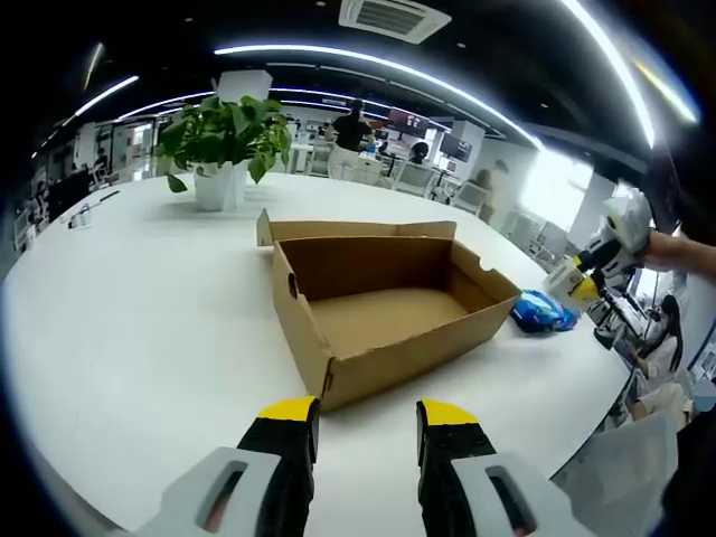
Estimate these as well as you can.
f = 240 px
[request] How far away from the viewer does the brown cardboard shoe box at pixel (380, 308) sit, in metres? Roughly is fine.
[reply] 0.32 metres
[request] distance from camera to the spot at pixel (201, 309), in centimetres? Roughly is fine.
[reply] 24 centimetres
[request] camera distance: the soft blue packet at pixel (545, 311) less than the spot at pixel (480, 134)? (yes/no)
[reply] yes
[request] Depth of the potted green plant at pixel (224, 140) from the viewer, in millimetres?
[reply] 337 millimetres
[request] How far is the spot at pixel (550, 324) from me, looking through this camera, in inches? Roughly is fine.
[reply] 15 inches
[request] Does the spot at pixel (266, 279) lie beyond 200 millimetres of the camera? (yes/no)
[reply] yes
